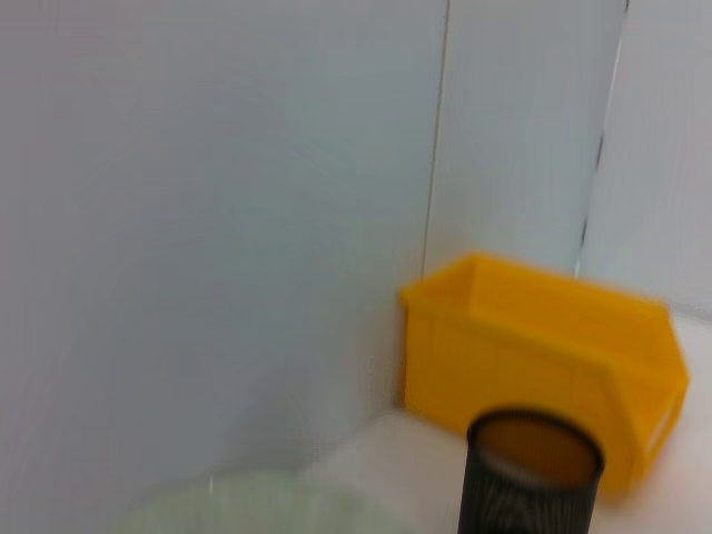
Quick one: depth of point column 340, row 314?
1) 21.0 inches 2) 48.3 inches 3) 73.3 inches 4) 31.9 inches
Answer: 1) 21.0 inches
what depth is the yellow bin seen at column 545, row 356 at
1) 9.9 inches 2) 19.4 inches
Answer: 2) 19.4 inches
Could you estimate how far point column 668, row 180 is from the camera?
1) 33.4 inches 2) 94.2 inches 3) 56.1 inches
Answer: 1) 33.4 inches
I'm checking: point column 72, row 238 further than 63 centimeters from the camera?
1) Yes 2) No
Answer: 2) No
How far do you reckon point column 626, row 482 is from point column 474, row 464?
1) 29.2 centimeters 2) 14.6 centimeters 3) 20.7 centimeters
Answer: 2) 14.6 centimeters
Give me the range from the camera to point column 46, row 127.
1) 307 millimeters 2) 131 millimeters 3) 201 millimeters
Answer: 1) 307 millimeters
